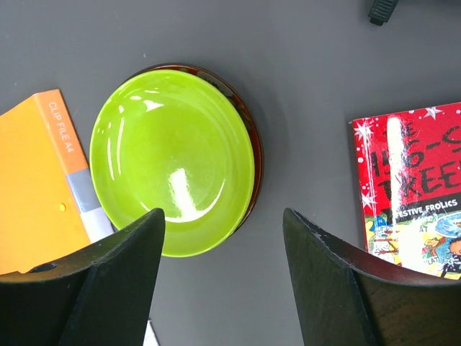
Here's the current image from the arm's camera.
Judging by the camera image, is 'the gripper is not to the left of the red book' false or true?
false
Want the red book closer to the image centre? Push it from which side, right or left?
right
